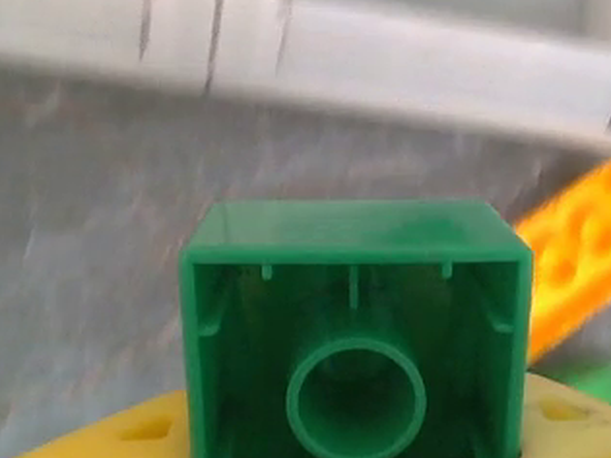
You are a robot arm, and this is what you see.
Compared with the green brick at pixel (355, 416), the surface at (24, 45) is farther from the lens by 10.2 cm.
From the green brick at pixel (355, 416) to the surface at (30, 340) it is 15.2 cm.
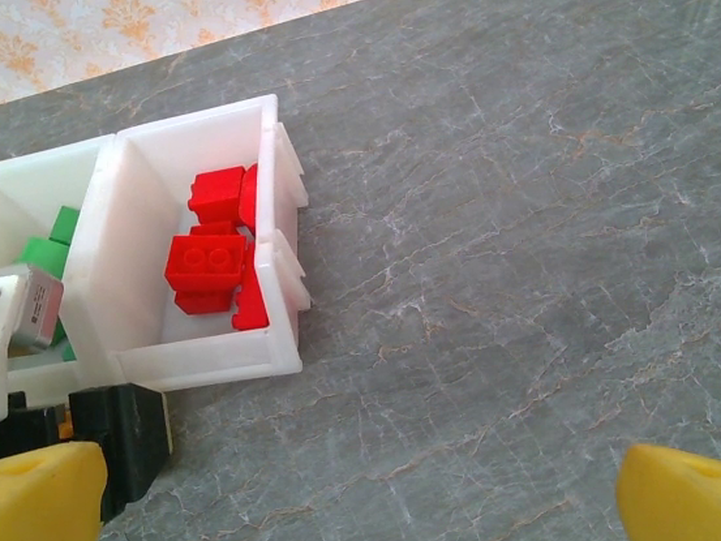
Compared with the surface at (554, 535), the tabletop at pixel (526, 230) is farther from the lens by 9.5 cm.
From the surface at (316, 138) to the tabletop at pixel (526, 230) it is 19.4 cm.
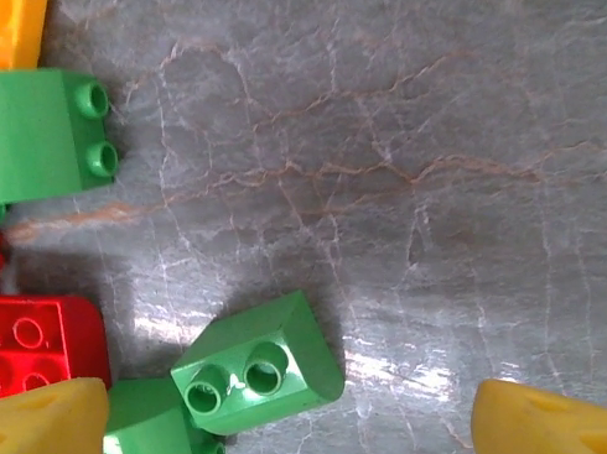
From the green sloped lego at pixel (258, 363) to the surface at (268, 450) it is 5.6 cm.
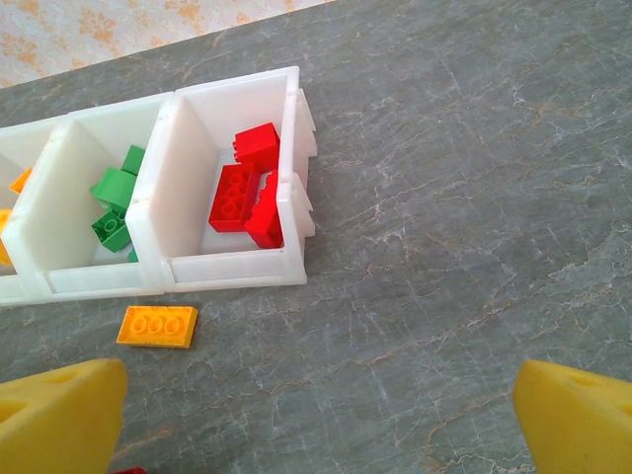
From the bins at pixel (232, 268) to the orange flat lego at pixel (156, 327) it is 9.2 cm.
